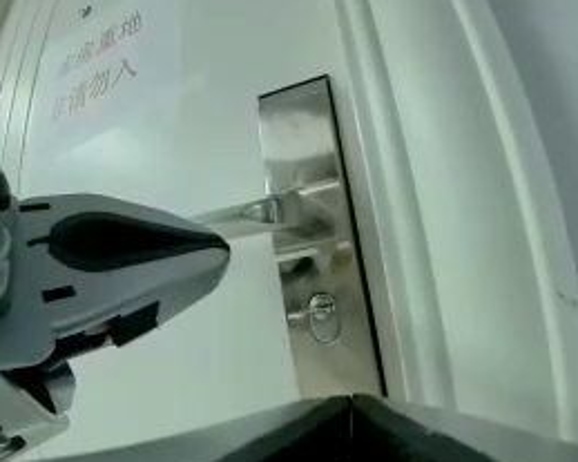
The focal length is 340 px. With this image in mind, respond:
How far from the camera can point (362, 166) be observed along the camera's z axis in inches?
10.05

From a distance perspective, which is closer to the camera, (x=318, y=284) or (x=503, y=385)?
(x=503, y=385)

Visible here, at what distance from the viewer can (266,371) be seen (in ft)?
0.87

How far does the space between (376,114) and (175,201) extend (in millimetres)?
207

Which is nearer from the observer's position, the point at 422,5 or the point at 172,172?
the point at 422,5

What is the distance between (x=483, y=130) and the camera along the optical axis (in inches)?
7.01

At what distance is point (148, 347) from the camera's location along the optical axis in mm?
319

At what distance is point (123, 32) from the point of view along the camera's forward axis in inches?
16.47

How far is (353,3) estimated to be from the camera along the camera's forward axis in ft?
0.81

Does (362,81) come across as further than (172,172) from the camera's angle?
No

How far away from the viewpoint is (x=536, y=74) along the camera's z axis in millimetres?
191

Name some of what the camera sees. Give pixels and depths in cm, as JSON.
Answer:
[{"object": "round keyhole", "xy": [320, 315], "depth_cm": 24.7}, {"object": "plate", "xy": [302, 172], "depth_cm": 27.2}, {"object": "lever", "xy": [242, 210], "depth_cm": 22.0}]

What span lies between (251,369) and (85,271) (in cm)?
17.2

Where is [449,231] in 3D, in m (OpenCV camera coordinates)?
(0.097, 0.000, 0.188)

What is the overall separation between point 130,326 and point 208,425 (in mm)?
184

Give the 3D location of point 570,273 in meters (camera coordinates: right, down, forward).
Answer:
(0.150, 0.023, 0.142)

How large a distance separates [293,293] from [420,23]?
8.82 inches

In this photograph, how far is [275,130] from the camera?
11.44 inches
